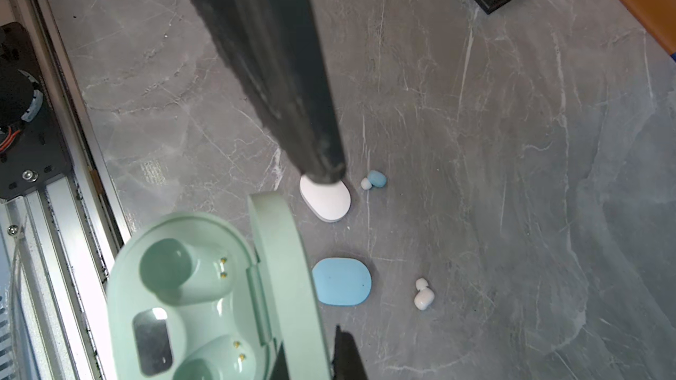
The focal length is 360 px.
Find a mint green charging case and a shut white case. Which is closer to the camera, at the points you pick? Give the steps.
Mint green charging case: at (184, 329), depth ~ 9.9 cm
Shut white case: at (326, 199), depth ~ 36.8 cm
Compare the depths: 9.9 < 36.8
Closer to the camera: mint green charging case
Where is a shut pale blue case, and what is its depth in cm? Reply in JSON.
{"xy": [342, 282], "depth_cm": 34.2}
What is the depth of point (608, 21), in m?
0.501
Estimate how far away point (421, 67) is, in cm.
45.5
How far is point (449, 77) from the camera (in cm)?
45.2
